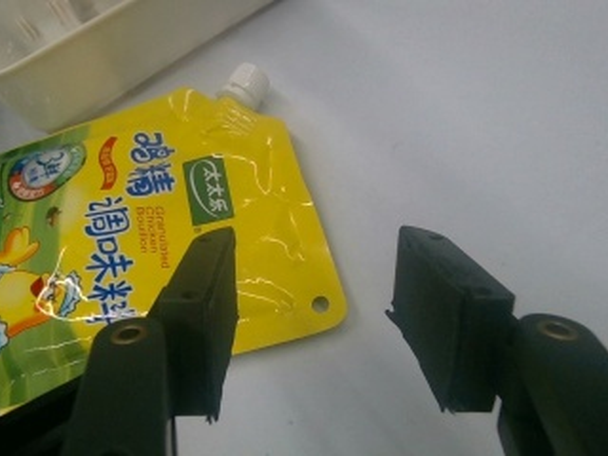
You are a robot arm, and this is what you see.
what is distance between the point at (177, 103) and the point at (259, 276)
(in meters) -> 0.111
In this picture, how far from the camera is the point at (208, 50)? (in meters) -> 0.257
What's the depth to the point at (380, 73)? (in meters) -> 0.226
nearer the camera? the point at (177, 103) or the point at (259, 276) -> point at (259, 276)
